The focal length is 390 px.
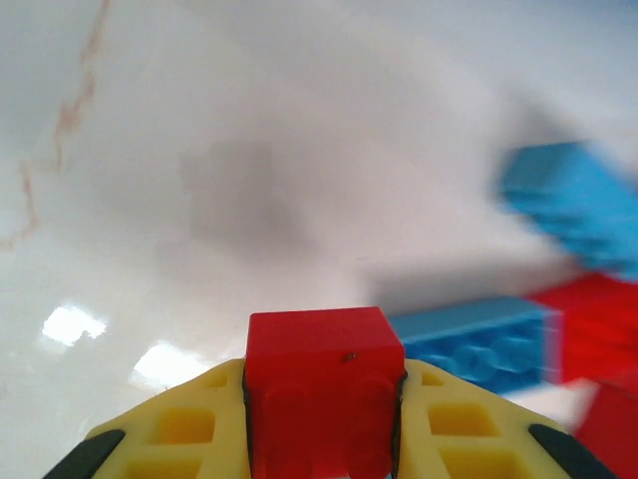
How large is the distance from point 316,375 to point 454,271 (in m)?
0.102

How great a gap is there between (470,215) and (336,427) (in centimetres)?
10.9

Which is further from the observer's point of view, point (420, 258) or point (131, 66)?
point (420, 258)

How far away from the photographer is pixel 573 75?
157 millimetres

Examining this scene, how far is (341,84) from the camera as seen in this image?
0.137 m

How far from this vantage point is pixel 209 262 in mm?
136

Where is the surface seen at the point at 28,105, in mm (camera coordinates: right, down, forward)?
(-88, -40, 117)

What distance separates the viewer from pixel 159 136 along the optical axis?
126 mm

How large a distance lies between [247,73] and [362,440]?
0.113 metres

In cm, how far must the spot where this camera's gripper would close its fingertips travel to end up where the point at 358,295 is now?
6.0

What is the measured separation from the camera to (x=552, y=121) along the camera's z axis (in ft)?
0.519

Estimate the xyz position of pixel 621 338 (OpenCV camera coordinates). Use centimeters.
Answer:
(12.0, 4.0, 15.4)

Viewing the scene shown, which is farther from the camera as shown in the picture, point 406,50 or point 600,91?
point 600,91

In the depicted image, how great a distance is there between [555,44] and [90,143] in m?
0.175

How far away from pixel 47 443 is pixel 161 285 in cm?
6.7

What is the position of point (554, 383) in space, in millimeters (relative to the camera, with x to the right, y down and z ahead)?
(92, 56, 151)

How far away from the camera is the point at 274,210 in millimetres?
138

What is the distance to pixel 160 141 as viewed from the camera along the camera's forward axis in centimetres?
12.6

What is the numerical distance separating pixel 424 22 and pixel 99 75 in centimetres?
11.1

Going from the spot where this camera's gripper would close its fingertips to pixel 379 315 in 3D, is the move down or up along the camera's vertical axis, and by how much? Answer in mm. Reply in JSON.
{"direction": "up", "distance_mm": 17}

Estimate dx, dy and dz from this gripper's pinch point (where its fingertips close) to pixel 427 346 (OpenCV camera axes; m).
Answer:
(0.036, 0.002, 0.042)

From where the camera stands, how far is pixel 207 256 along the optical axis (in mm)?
135

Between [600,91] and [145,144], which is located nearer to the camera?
[145,144]

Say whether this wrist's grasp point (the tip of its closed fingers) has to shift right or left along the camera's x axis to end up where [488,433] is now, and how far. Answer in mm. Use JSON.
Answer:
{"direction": "right", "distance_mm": 25}

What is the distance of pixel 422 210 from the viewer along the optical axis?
15.1 centimetres
